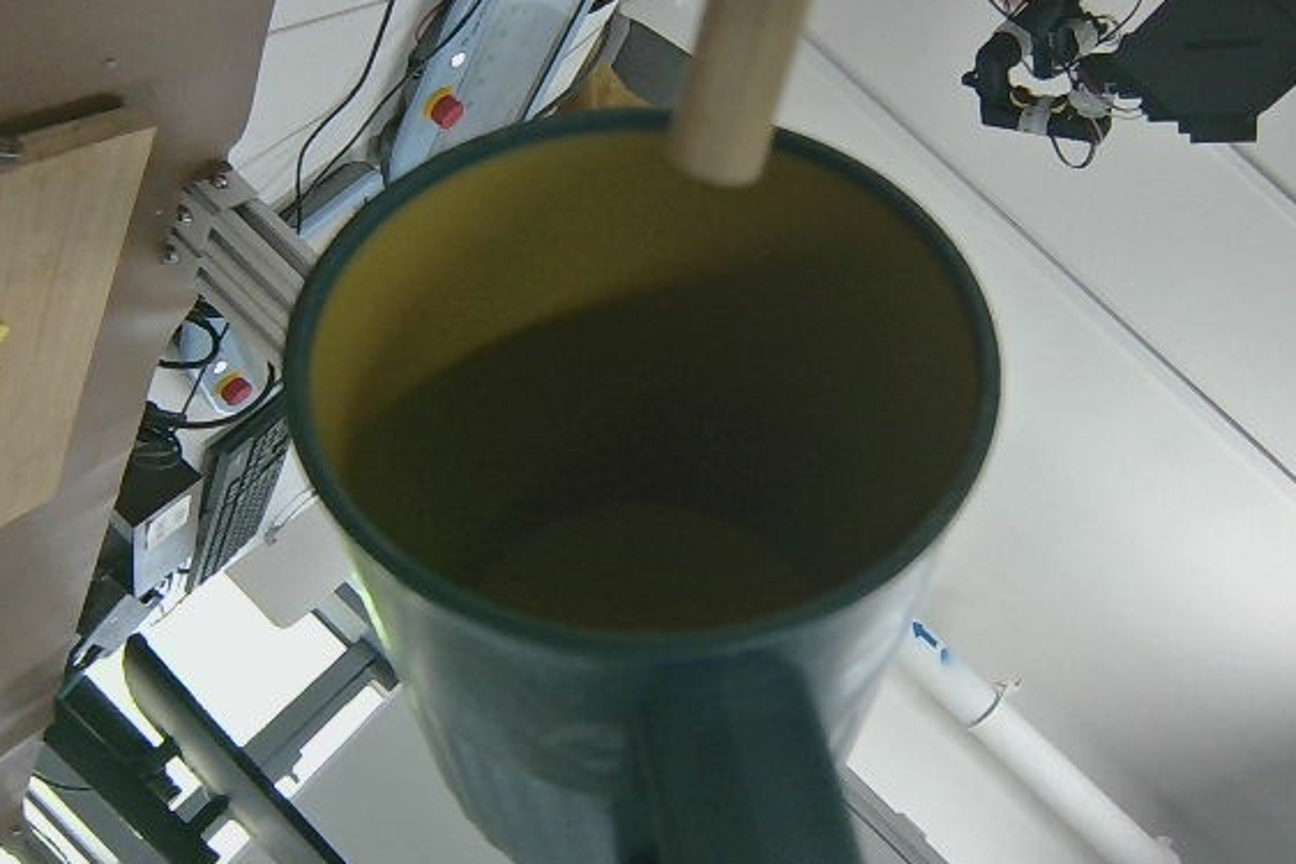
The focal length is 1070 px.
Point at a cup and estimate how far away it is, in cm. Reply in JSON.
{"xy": [642, 432], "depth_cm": 17.9}
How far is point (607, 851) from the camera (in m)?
0.122
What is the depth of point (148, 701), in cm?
113.2
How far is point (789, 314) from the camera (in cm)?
15.4
